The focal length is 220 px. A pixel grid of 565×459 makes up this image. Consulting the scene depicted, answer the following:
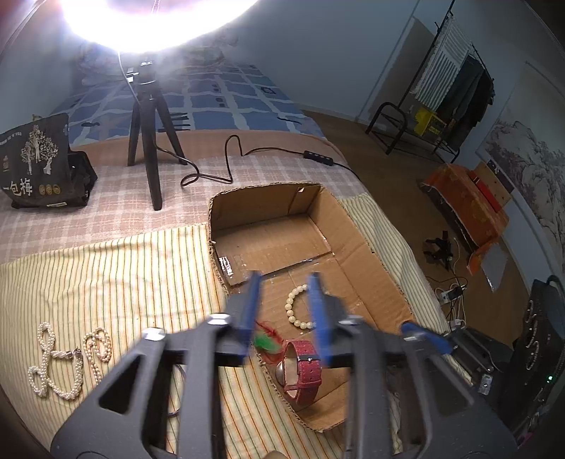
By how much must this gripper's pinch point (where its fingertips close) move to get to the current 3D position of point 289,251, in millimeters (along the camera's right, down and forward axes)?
(8, 4, 154)

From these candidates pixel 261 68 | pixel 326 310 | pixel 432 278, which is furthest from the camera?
pixel 261 68

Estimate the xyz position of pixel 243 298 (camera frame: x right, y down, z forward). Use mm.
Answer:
(-18, 35, 95)

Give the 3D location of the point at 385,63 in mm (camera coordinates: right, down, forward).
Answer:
(925, -1439, 1411)

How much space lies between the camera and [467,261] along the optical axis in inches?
41.74

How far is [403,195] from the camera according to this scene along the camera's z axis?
4.053ft

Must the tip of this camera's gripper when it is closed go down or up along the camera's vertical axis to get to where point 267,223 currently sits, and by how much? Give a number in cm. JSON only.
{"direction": "up", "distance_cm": 3.4}

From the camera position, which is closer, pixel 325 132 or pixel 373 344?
pixel 373 344

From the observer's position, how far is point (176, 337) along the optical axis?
66 mm

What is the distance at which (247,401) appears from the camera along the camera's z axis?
0.160m

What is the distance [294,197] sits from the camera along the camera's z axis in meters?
0.305

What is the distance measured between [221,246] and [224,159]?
19.6cm

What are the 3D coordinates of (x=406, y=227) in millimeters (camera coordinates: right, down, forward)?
(653, 24, 1028)

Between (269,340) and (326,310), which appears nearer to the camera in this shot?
(326,310)

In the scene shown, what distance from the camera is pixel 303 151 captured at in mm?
486

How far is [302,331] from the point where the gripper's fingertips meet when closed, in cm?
13.0

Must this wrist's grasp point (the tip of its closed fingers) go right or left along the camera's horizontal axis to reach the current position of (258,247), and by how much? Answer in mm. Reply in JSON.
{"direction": "left", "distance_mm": 32}

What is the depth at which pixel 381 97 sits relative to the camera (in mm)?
1720

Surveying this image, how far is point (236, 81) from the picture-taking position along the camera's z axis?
805 millimetres

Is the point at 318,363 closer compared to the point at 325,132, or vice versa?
the point at 318,363

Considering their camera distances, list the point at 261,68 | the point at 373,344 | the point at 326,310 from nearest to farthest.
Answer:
1. the point at 373,344
2. the point at 326,310
3. the point at 261,68

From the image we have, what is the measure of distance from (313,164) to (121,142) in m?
0.420

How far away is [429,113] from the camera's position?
1.493m

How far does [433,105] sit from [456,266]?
4.769 ft

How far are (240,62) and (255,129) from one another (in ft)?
3.523

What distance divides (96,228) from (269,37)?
5.034 feet

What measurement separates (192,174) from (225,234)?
0.137 metres
